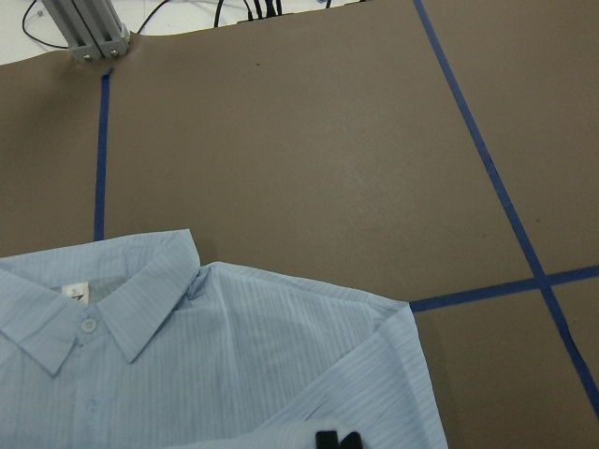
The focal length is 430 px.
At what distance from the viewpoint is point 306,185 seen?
43.8 cm

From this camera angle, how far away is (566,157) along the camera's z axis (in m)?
0.436

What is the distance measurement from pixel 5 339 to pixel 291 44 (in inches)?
17.12

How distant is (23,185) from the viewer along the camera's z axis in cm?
45.8

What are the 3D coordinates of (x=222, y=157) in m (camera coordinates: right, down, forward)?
(-0.083, -0.070, 0.460)

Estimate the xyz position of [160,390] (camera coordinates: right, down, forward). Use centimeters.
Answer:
(-11.4, 13.6, 35.1)

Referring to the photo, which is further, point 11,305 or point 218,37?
point 218,37

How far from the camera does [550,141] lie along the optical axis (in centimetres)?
44.6

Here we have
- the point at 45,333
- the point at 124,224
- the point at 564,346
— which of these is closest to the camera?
the point at 564,346

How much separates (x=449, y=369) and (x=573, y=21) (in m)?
0.455

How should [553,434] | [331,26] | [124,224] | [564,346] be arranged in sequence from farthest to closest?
[331,26] → [124,224] → [564,346] → [553,434]

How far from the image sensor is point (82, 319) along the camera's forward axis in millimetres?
381

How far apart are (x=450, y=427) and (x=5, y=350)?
1.230 ft

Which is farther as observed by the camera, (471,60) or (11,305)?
(471,60)

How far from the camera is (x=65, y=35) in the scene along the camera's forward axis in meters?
0.499

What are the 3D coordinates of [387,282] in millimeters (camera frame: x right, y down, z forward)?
(77, 54, 388)

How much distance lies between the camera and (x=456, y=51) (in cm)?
51.2

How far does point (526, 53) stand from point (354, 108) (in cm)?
21.8

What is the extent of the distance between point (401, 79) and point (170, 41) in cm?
29.1

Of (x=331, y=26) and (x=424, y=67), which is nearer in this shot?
(x=424, y=67)

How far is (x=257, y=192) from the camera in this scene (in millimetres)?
438

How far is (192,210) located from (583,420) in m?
0.378

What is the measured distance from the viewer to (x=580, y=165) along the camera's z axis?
0.431m
